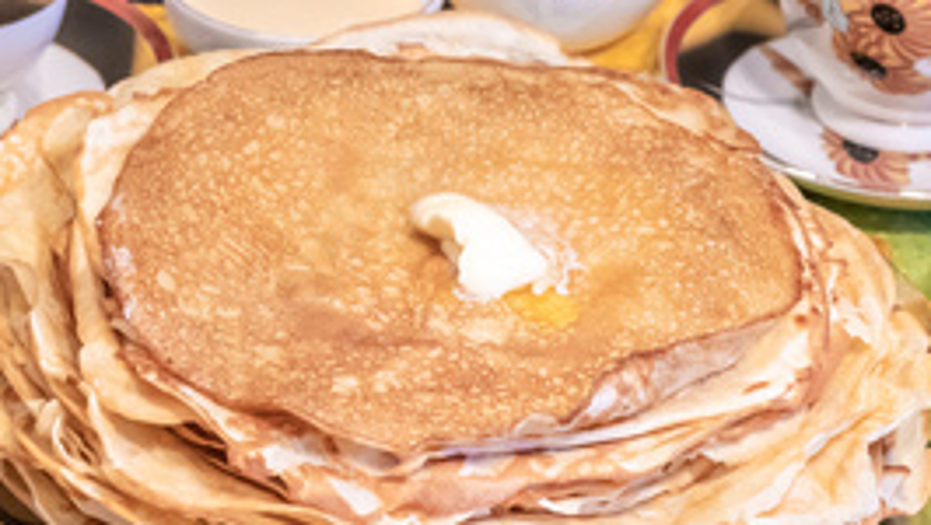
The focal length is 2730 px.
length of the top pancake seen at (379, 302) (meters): 0.168
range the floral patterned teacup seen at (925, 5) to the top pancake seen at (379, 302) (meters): 0.235
